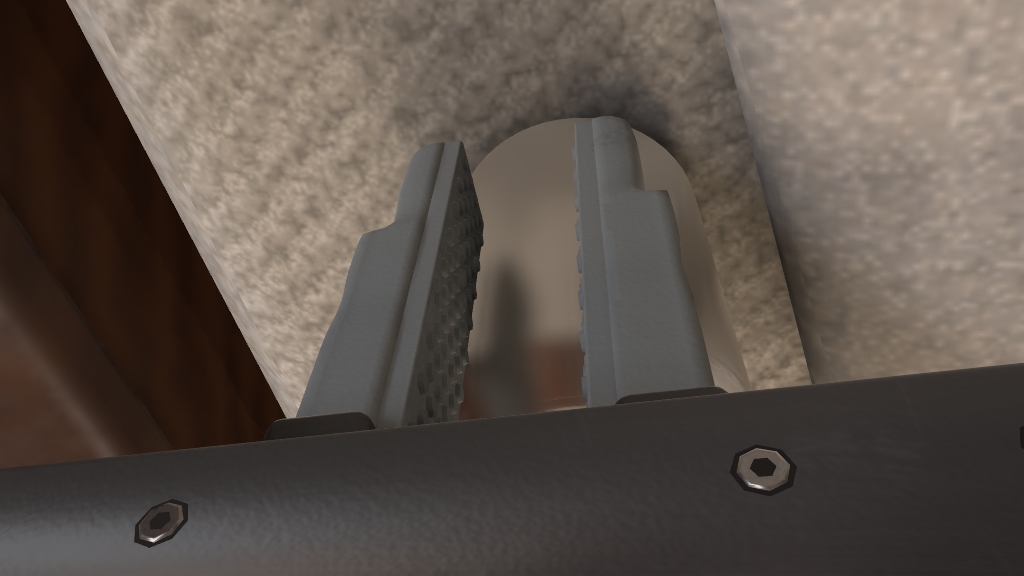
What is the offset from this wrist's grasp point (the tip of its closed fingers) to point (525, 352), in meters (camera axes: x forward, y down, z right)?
(-0.023, 0.033, -0.001)

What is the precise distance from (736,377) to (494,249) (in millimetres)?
54

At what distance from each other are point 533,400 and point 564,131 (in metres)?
0.085

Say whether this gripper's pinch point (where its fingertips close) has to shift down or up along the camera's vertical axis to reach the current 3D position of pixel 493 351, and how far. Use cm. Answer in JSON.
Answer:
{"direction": "down", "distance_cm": 3.3}

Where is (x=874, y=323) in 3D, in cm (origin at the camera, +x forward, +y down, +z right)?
(15.3, 0.7, 7.2)

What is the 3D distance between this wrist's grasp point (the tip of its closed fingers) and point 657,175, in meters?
0.042

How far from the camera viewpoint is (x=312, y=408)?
0.305ft

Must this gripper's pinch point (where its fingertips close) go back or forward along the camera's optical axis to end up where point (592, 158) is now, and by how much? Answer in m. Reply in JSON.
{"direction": "back", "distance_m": 0.021}

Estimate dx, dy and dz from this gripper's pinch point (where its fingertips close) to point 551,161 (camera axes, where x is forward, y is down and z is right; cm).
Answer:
(2.5, -0.7, 0.6)

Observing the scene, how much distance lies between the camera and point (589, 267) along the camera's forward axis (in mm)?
106

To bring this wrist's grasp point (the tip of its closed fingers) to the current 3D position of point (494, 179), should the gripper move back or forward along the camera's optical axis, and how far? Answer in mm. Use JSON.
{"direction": "forward", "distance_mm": 32}

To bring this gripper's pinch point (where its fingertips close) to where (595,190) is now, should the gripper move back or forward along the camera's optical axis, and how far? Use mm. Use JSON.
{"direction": "back", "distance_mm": 29}

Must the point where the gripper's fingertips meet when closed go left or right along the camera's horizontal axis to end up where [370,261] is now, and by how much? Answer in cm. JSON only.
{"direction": "left", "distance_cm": 2.5}

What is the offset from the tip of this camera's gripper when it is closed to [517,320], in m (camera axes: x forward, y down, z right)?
(-0.017, 0.028, -0.002)

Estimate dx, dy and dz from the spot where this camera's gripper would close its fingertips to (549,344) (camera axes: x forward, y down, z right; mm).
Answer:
(-23, 32, 3)

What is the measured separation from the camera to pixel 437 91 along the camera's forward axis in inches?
7.99

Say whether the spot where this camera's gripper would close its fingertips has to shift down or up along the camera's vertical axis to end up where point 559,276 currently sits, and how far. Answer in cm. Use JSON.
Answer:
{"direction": "down", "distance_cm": 2.0}

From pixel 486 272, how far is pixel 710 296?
1.75 inches

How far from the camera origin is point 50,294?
247 mm

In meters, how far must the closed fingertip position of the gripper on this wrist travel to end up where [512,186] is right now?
0.023
